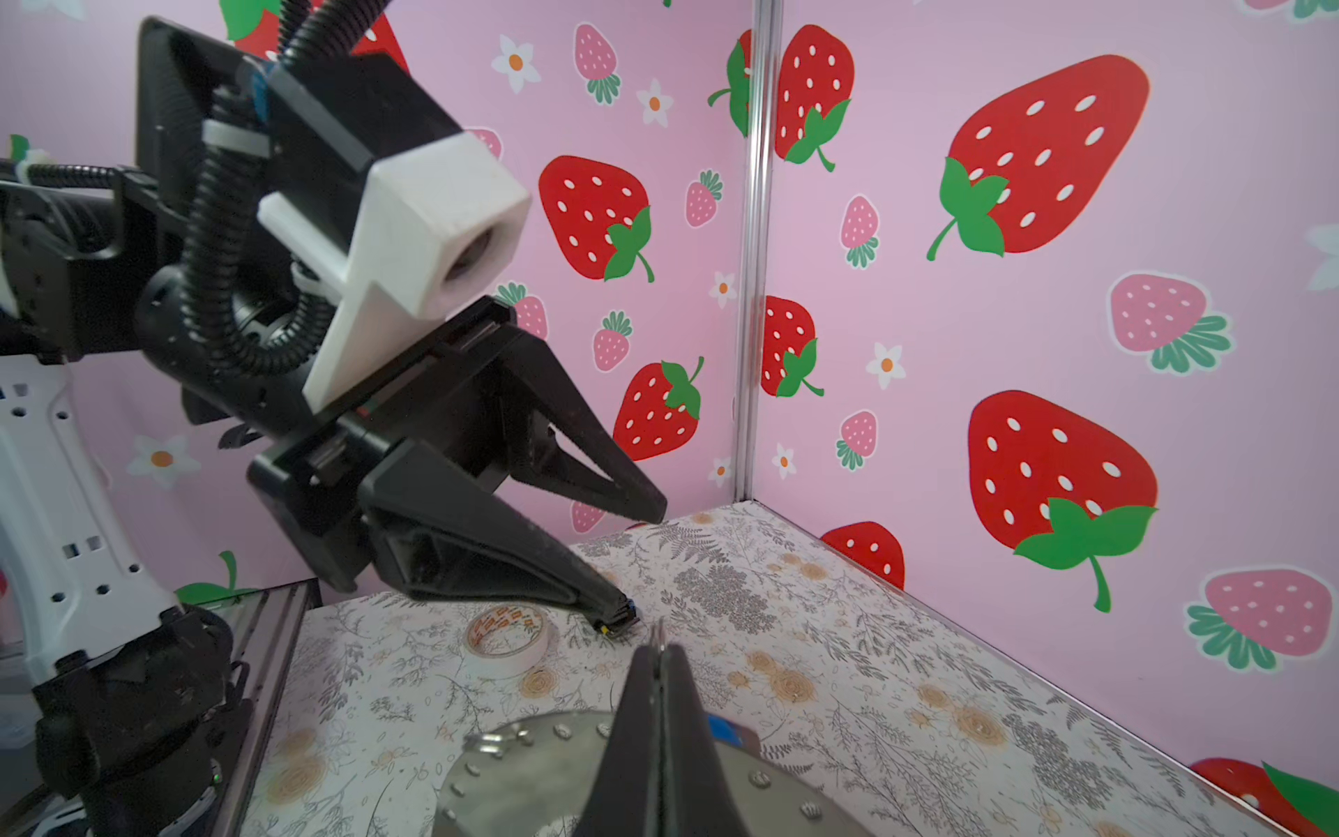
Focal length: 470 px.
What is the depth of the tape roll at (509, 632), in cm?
53.2
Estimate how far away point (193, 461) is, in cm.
57.2
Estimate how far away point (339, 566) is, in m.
0.15
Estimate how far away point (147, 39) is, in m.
0.15
